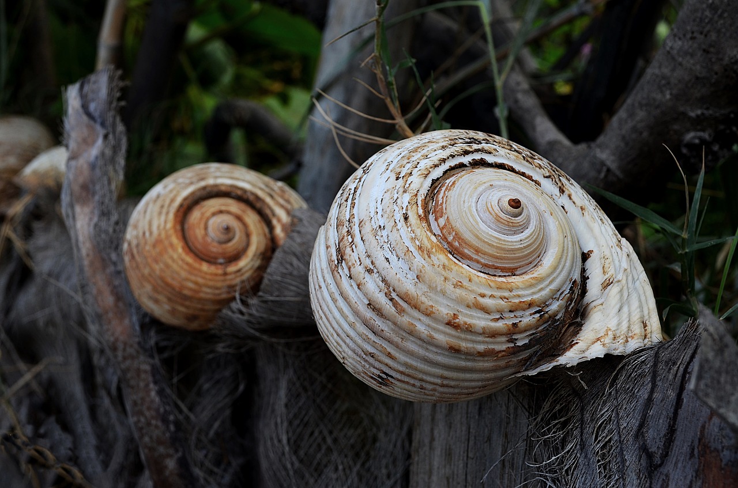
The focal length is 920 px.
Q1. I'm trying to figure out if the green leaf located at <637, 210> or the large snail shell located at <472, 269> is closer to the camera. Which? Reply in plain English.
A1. Depth-wise, of the green leaf located at <637, 210> and the large snail shell located at <472, 269>, the nearer is the large snail shell.

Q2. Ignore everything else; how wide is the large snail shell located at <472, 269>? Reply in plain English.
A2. From the image, the width of the large snail shell located at <472, 269> is estimated at 12.3 centimeters.

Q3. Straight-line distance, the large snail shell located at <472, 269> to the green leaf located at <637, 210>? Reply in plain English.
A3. The estimated distance from the green leaf located at <637, 210> to the large snail shell located at <472, 269> is 9.9 centimeters.

